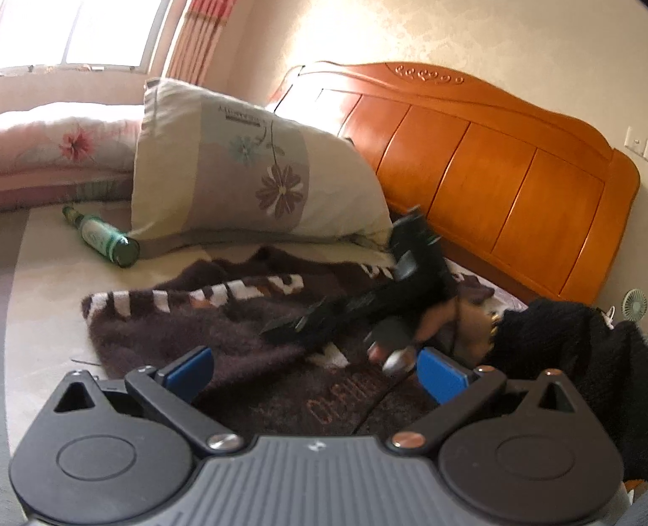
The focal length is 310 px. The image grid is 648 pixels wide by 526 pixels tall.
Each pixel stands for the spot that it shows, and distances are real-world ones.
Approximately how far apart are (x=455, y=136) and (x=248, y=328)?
0.97m

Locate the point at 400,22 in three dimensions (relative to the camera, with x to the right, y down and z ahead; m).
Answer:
(0.361, -1.129, 1.123)

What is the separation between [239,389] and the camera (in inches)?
11.08

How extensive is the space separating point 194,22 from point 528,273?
238.1 centimetres

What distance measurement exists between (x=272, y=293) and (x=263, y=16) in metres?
2.31

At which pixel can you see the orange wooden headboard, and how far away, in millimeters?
[488,169], 888 millimeters

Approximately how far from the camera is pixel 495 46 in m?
0.86

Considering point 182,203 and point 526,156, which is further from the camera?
point 526,156

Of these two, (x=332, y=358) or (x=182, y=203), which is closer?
(x=332, y=358)

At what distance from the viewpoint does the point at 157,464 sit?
0.150 ft

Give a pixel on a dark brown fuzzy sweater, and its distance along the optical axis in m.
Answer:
[234, 325], 0.365 m

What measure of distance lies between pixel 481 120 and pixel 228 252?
3.067 ft

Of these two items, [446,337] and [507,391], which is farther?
[446,337]

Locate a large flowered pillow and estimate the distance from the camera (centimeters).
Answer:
[244,169], 54.2 centimeters

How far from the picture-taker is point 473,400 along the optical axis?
72 millimetres

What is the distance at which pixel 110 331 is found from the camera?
27.1 centimetres

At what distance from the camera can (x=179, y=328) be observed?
1.057ft

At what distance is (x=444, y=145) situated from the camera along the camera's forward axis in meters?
0.99

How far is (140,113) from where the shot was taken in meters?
0.59

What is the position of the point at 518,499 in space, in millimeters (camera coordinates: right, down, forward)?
(35, 41, 35)

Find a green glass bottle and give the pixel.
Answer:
(104, 239)
